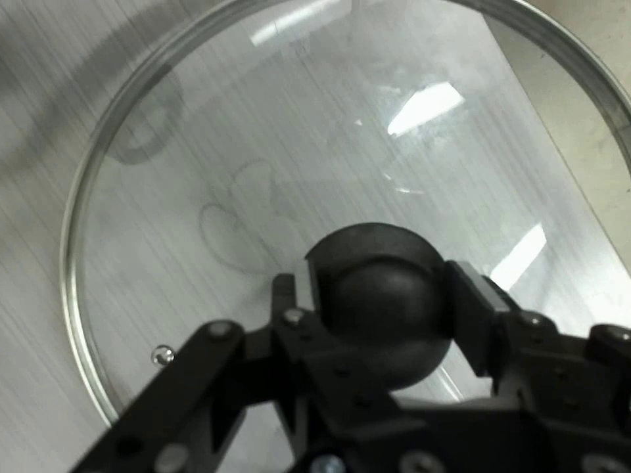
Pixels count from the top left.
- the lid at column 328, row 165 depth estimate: 23.1 centimetres
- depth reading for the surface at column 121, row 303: 23.5 centimetres
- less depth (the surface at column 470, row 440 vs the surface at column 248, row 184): the surface at column 470, row 440
